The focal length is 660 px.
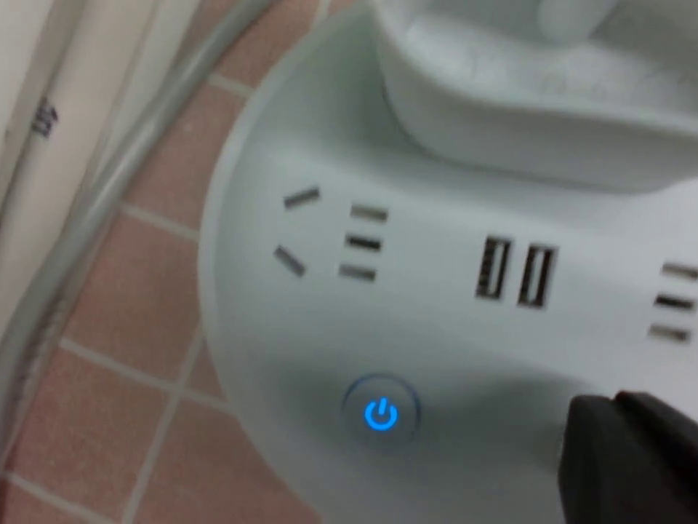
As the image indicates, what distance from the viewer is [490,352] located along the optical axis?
13.3 cm

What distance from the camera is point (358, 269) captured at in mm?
135

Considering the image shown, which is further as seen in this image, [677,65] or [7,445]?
[7,445]

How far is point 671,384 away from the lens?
0.425 feet

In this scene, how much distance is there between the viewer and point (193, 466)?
170 mm

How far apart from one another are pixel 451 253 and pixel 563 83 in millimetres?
40

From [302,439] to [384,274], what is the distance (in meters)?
0.039

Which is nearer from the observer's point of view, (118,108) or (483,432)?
(483,432)

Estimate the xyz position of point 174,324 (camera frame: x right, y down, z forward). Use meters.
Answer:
(-0.044, 0.016, 0.169)

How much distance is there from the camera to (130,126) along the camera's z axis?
165 millimetres

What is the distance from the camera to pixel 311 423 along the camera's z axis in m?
0.138

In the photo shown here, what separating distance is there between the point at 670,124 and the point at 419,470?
8.7cm

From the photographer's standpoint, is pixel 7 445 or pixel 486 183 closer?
pixel 486 183

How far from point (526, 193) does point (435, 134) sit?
0.029 meters

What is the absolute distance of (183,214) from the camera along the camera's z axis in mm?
168

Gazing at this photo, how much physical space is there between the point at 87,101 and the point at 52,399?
7.6 centimetres

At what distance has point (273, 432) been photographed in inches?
5.54

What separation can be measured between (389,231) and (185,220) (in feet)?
0.198

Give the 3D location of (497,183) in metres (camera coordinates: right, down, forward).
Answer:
(0.030, -0.016, 0.132)

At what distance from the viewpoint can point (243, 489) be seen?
168 millimetres

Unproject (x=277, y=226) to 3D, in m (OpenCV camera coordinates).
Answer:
(-0.015, -0.007, 0.137)
